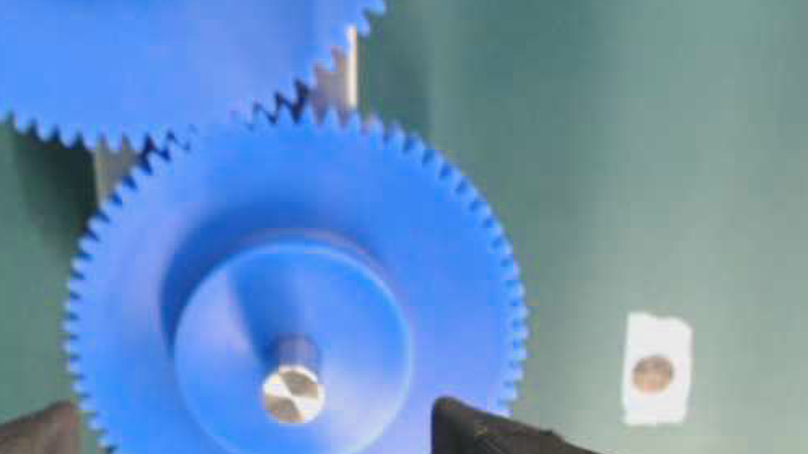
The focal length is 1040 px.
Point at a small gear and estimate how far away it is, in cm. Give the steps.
Position in the image: (298, 279)
Edge pixels: (70, 298), (523, 346)
Apparent size = sqrt((523 - 70)^2 + (346 - 298)^2) = 456 px
Real size ≈ 10.1 cm
Depth = focal length * real size / apparent size = 1040 * 10.1 / 456 = 23.0 cm
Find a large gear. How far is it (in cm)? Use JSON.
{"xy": [100, 67], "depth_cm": 20.7}
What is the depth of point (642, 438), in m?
0.29
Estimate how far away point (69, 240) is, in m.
0.28
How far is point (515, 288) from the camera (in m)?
0.22
